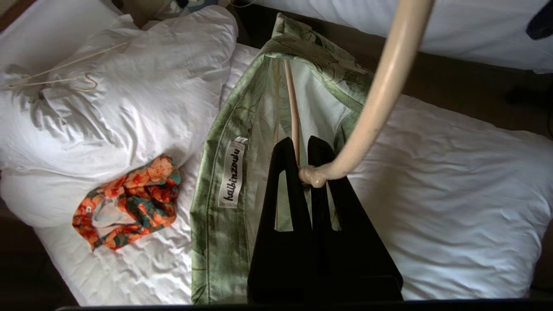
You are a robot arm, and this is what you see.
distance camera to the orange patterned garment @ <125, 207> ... 91.9 centimeters
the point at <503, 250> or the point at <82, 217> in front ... The point at <503, 250>
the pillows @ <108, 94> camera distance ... 90.6 centimeters
